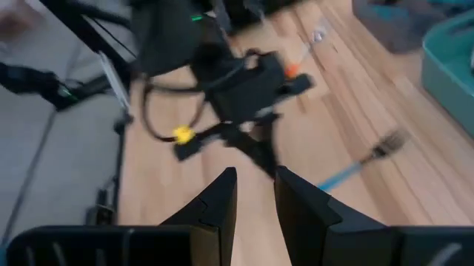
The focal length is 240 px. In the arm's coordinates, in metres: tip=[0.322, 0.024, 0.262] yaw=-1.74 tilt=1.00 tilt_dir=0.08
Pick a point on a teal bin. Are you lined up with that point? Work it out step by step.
Teal bin: pixel (448, 41)
Where the gripper would land if lowered straight down: (316, 254)
Offset right in the image ≈ 0.243 m
Offset up in the image ≈ 0.269 m
Image right, in the arm's axes = (cos(yaw), sin(yaw)) = (cos(-1.74), sin(-1.74)) = (-0.168, -0.986)
Image up, in the arm's axes = (-sin(yaw), cos(yaw)) = (0.986, -0.168)
Move = offset right × image right + offset up × image up = 0.243 × (-0.168, -0.986) + 0.269 × (0.986, -0.168) = (0.224, -0.285) m
Goal = tip + move = (0.322, 0.024) + (0.224, -0.285) = (0.546, -0.261) m
Distance to move = √(0.224² + (-0.285)²) = 0.362 m
Lined up (within 0.02 m)? 0.362 ≥ 0.02, so no
